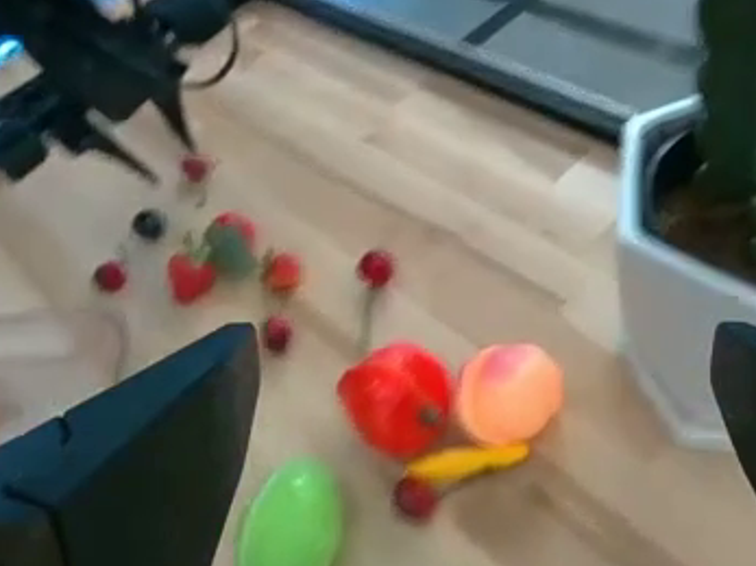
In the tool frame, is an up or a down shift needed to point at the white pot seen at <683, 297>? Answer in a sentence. The gripper should go down.
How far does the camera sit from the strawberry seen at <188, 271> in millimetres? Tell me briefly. 488 millimetres or so.
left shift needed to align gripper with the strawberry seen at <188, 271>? yes
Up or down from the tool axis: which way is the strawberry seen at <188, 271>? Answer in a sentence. You'd move down.
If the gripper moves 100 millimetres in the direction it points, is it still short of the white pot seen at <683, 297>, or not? yes
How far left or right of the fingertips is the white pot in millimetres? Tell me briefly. Maybe 87 millimetres right.
